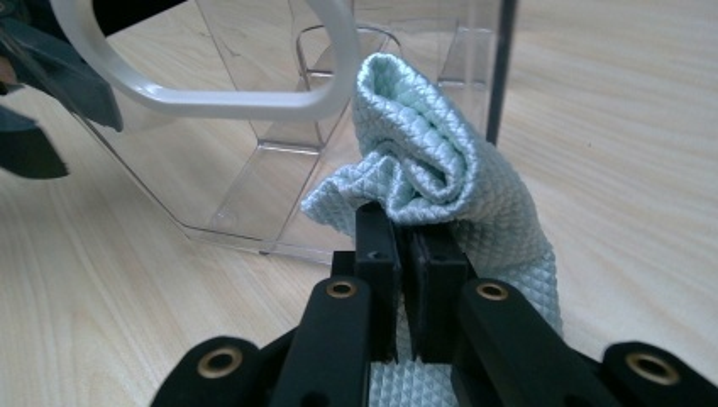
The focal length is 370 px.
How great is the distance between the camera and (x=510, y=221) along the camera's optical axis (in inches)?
3.54

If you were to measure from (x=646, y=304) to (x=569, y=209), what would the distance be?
2.01 inches

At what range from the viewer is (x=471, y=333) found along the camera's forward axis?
2.48 inches

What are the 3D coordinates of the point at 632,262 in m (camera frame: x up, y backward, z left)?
(-0.025, -0.155, -0.116)

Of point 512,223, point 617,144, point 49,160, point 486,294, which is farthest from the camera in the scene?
point 617,144

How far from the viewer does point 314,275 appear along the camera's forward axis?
0.578 ft

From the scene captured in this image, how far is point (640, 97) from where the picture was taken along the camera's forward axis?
21.9 centimetres

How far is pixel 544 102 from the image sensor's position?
23.0cm

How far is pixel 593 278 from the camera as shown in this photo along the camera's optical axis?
0.153 metres

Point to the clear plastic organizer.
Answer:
[280,143]

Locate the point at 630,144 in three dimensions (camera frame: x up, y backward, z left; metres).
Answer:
(0.031, -0.196, -0.146)

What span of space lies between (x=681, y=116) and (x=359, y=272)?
0.231m

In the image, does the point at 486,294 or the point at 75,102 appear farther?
the point at 75,102

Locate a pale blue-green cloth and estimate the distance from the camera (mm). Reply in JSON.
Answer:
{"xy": [441, 170], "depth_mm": 87}

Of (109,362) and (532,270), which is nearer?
(532,270)

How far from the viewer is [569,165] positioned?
194mm

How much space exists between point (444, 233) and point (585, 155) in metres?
0.155

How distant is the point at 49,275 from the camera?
20.3 centimetres

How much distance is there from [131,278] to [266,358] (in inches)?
6.65
